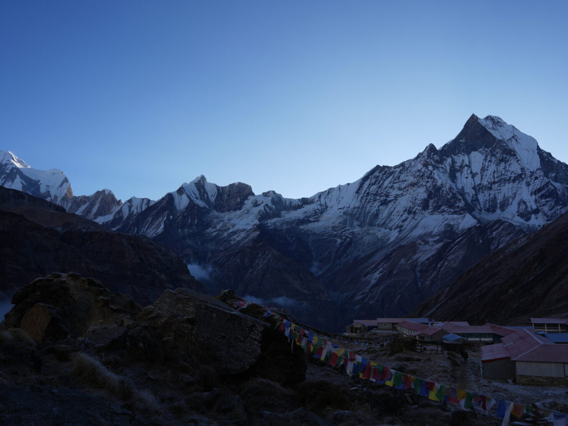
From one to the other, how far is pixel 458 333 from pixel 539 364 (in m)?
46.2

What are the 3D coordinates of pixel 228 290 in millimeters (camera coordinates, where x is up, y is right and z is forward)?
(-3220, -2285, 19076)

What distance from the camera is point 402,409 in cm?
1321

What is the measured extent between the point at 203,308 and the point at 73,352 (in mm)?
3955

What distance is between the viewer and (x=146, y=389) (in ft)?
30.5

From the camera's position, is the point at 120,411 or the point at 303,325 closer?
the point at 120,411

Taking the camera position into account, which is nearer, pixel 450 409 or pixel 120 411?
pixel 120 411

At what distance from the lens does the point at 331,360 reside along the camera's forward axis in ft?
51.4

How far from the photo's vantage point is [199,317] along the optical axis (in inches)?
516

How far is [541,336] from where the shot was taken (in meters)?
39.4

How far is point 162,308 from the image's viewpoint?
47.0 feet

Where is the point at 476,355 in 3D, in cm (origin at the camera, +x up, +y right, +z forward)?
(-1481, 1992, 4770)

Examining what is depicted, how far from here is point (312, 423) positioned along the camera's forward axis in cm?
883

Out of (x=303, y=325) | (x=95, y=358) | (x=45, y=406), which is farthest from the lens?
(x=303, y=325)

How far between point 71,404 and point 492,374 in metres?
30.0

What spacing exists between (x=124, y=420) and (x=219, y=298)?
38.4 ft

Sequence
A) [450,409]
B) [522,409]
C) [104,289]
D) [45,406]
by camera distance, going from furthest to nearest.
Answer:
[104,289] → [450,409] → [522,409] → [45,406]

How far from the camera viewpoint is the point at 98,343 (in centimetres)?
1064

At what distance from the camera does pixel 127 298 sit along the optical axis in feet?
59.1

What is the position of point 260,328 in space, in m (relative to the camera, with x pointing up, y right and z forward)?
(-3.27, -0.66, 13.06)

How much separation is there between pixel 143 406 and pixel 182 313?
17.7ft

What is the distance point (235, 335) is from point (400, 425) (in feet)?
15.8

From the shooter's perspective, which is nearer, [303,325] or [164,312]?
[164,312]
